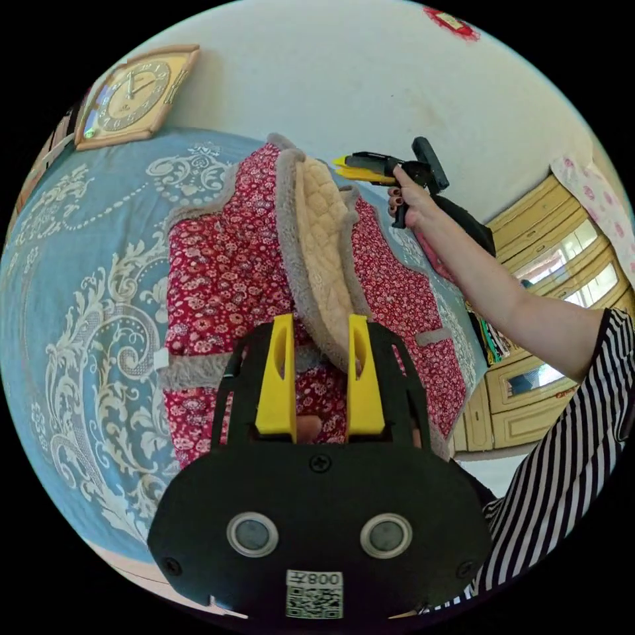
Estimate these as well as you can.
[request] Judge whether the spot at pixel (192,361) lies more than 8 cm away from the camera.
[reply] yes
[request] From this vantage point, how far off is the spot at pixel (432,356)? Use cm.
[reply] Approximately 34.7 cm.
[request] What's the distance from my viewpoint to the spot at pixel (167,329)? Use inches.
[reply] Roughly 6.4 in from the viewpoint.
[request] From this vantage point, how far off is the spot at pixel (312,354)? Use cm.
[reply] It's about 20.0 cm away.
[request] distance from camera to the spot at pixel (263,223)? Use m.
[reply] About 0.249 m.
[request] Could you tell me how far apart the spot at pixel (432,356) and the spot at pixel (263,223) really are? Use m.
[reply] It comes to 0.402 m.
